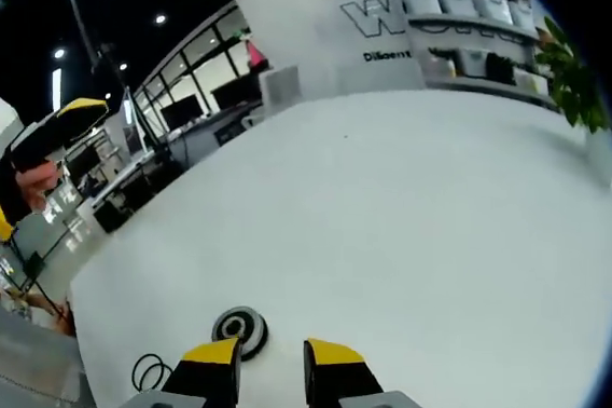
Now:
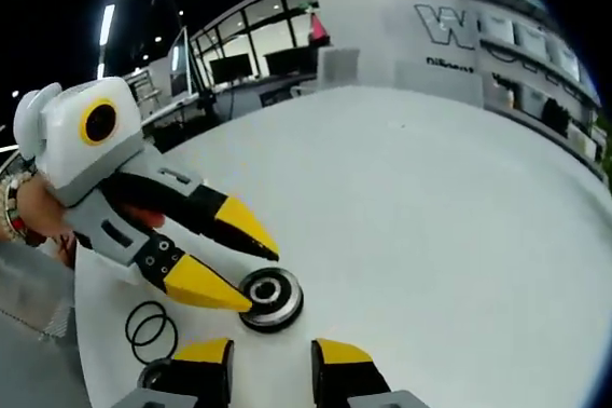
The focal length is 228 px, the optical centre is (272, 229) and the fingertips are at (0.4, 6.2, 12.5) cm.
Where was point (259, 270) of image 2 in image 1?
[226, 312]
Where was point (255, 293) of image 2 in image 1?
[226, 330]
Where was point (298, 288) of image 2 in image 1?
[261, 320]
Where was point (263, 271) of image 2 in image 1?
[230, 312]
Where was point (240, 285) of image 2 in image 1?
[214, 327]
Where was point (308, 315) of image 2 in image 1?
[274, 340]
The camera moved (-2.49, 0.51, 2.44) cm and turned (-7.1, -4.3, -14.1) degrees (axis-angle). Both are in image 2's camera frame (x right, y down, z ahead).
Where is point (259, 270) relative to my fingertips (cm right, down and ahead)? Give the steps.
Same point in image 1: (226, 312)
Lens distortion: too large to triangulate
Depth by eye ≈ 14.8 cm
Right of the camera = (x - centre x) * depth / focal length = (259 - 272) * 14.8 / 228 = -0.8 cm
Down from the camera = (y - centre y) * depth / focal length = (270 - 229) * 14.8 / 228 = 2.7 cm
Offset = (right, down, depth) - fingertips = (-0.8, 2.7, 14.8) - (0.4, 6.2, 12.5) = (-1.2, -3.5, 2.3) cm
If I closed now, would that point be between the fingertips? no
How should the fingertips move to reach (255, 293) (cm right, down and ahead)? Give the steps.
Same point in image 1: (226, 330)
Lens distortion: too large to triangulate
Depth by eye ≈ 13.5 cm
Right of the camera = (x - centre x) * depth / focal length = (255 - 272) * 13.5 / 228 = -1.0 cm
Down from the camera = (y - centre y) * depth / focal length = (293 - 229) * 13.5 / 228 = 3.8 cm
Offset = (right, down, depth) - fingertips = (-1.0, 3.8, 13.5) - (0.4, 6.2, 12.5) = (-1.4, -2.4, 1.0) cm
If I closed now, would that point be between the fingertips? no
